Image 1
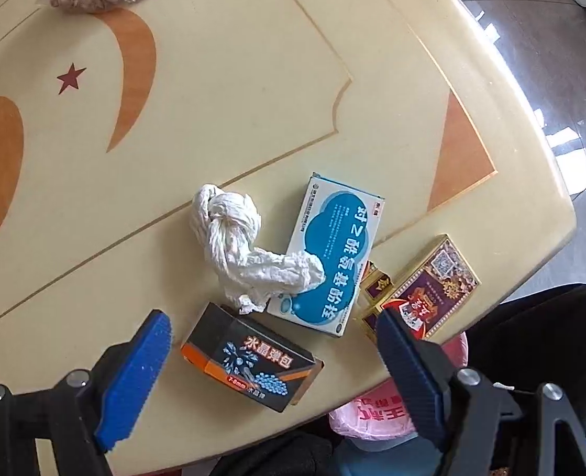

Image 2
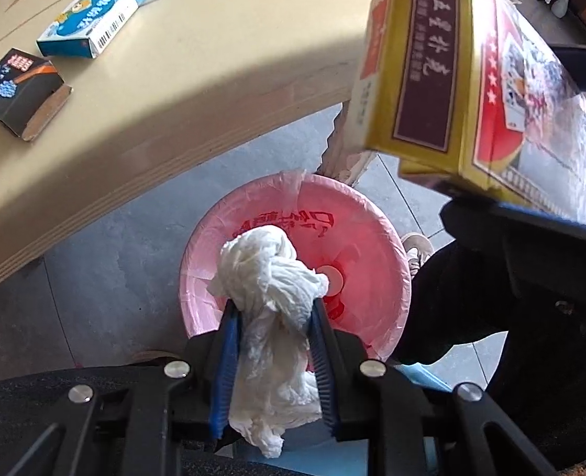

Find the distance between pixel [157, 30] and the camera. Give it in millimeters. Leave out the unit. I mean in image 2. 181
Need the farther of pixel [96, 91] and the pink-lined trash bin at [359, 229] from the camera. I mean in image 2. pink-lined trash bin at [359, 229]
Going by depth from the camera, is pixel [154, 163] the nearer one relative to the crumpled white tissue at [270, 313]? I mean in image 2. no
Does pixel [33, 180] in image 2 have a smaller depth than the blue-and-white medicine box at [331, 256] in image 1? yes
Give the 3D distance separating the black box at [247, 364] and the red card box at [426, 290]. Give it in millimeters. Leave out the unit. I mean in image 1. 152
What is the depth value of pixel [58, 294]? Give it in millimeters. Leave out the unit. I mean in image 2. 562
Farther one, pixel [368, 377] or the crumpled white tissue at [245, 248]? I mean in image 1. pixel [368, 377]
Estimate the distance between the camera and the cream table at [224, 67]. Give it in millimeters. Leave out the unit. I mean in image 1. 259
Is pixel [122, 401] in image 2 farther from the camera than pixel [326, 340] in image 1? no
